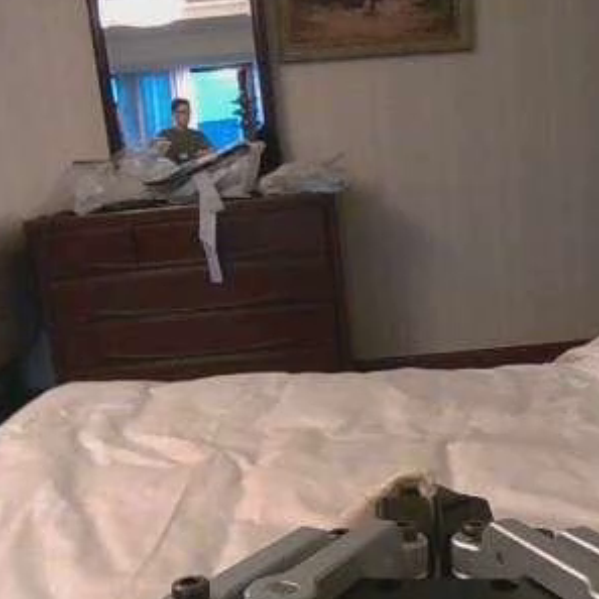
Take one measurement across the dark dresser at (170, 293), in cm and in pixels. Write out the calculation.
Real size ≈ 115.4 cm
Edge pixels: (42, 304), (342, 280)
Apparent size = sqrt((342 - 42)^2 + (304 - 280)^2) = 301 px
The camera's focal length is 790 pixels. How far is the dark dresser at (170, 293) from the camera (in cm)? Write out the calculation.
Distance = focal length * real size / apparent size = 790 * 115.4 / 301 = 302.9 cm
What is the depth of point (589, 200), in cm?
348.3
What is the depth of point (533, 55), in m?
3.335
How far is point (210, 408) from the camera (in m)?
1.431
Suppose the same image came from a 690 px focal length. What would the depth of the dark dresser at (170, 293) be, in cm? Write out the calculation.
Distance = focal length * real size / apparent size = 690 * 115.4 / 301 = 264.5 cm
